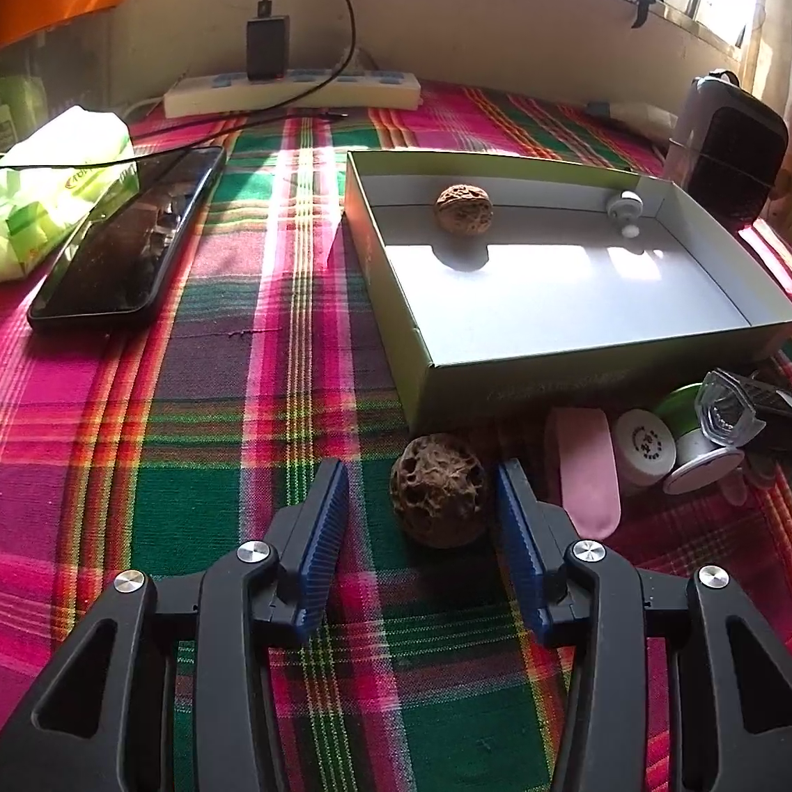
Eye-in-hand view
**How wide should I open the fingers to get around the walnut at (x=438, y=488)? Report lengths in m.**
around 0.027 metres

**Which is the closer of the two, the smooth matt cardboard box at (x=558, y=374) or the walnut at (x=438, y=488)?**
the walnut

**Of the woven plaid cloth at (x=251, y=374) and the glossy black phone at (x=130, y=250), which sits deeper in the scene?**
the glossy black phone

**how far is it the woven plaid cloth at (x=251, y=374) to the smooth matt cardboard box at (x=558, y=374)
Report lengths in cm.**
around 10.9 centimetres

